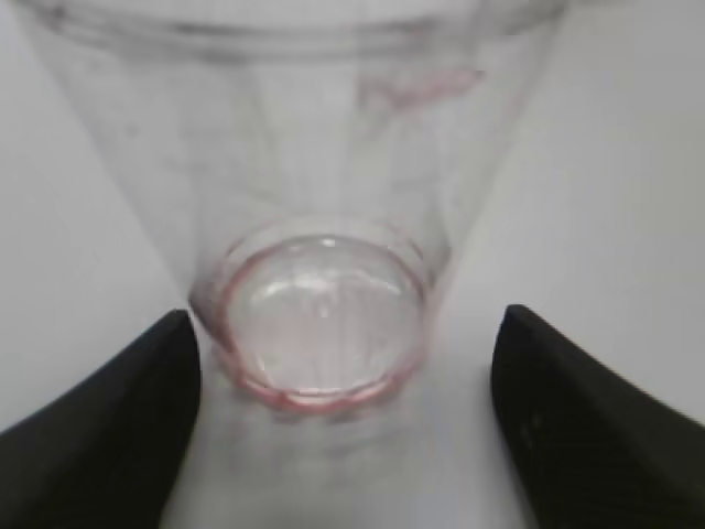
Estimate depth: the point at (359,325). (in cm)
Roughly 13.3 centimetres.
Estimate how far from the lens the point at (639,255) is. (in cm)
Roughly 14.5 centimetres.
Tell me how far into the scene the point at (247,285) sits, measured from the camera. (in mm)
Roughly 143 millimetres.
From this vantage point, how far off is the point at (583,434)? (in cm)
Roughly 8.6 centimetres.
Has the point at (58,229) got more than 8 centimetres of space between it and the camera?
Yes.
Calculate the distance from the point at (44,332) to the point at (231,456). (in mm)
Roughly 60 millimetres.
